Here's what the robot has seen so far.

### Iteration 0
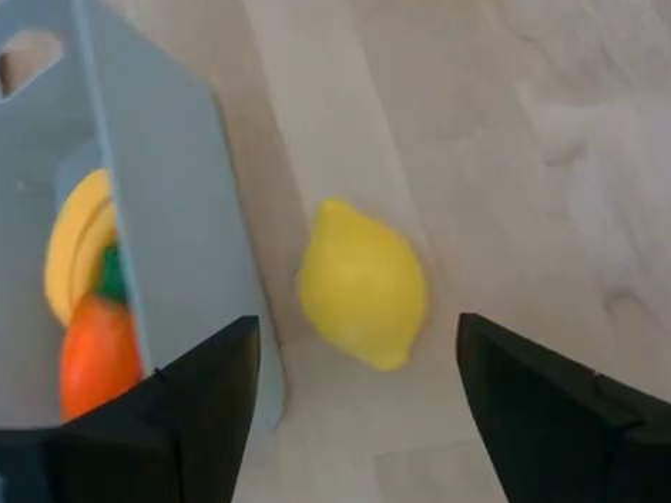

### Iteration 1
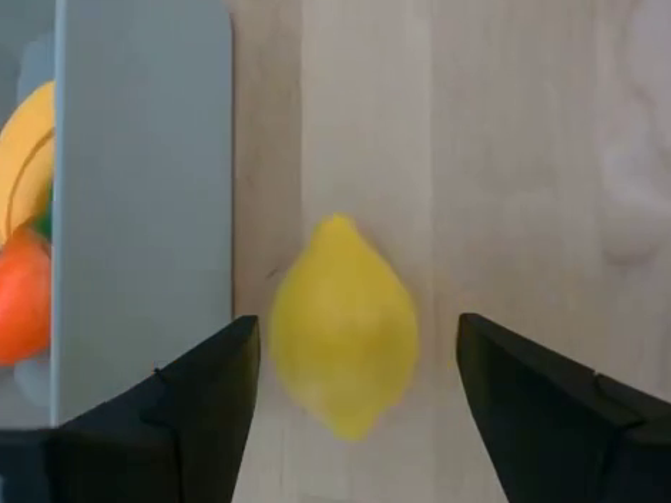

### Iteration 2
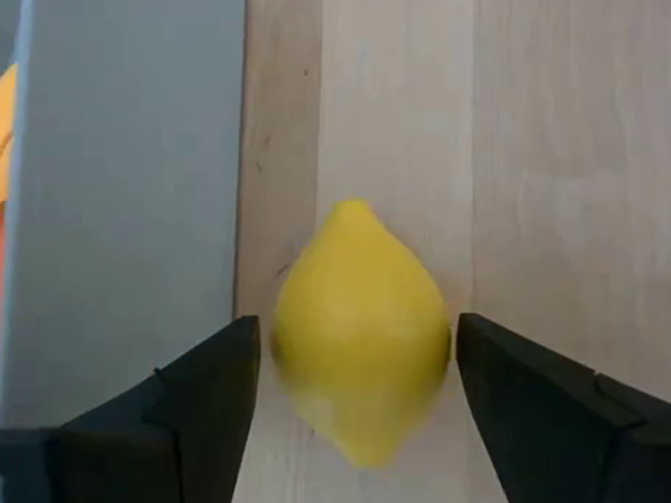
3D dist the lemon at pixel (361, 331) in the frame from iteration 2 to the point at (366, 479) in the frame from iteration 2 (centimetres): 5.8
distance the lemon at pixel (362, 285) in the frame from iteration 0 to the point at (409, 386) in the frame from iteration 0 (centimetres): 5.2
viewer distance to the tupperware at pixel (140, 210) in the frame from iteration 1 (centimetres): 12.1
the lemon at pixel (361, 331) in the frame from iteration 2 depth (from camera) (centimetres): 9.6
